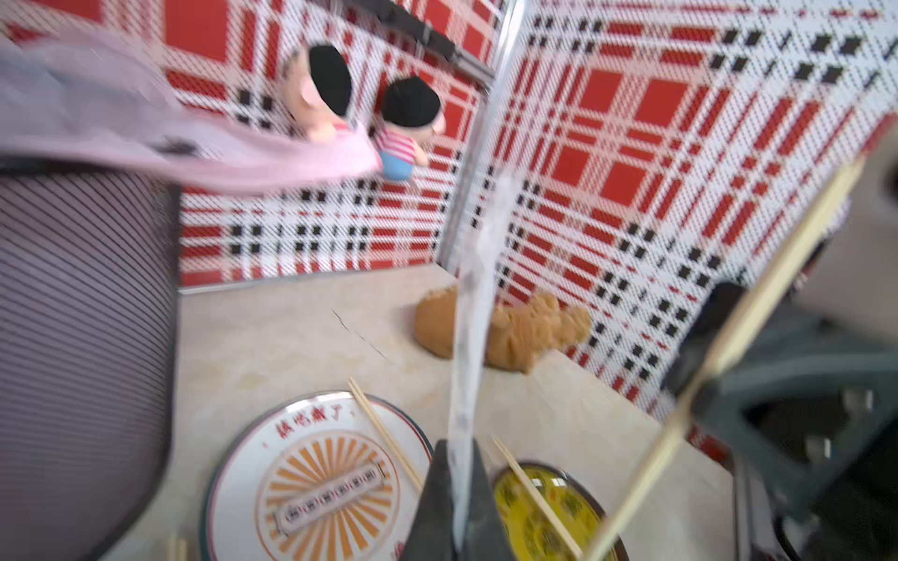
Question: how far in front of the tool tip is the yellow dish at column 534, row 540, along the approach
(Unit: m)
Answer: I'd say 0.109m.

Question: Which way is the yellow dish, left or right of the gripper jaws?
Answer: I'm going with right.

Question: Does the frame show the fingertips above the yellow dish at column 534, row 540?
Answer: Yes.

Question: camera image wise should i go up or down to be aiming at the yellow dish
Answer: That's a move down.

